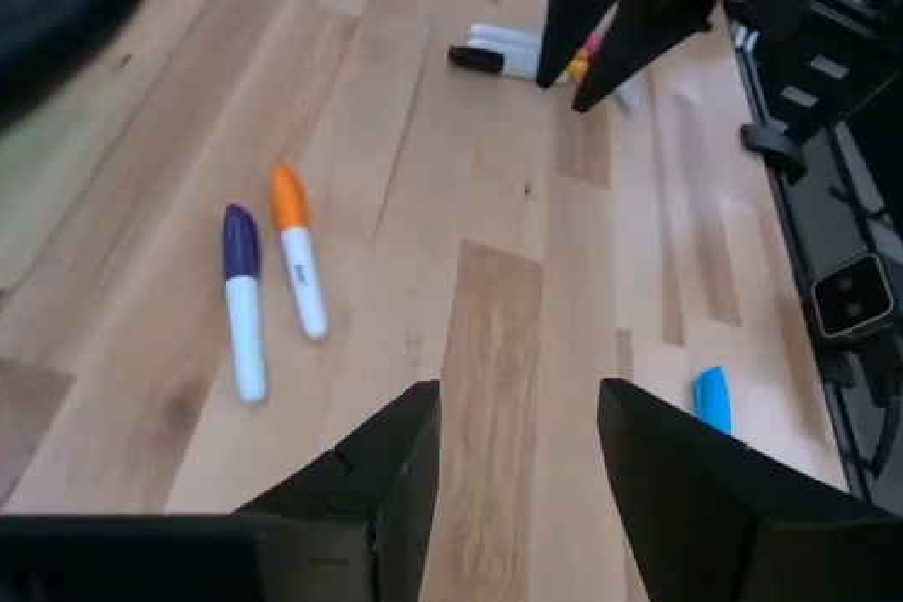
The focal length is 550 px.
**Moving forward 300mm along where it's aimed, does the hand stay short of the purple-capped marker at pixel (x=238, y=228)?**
No.

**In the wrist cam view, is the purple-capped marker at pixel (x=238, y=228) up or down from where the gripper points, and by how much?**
That's 9mm up, gripper frame.

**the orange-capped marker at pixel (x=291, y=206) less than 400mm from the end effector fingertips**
Yes.

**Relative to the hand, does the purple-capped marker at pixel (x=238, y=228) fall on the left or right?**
Looks like left.

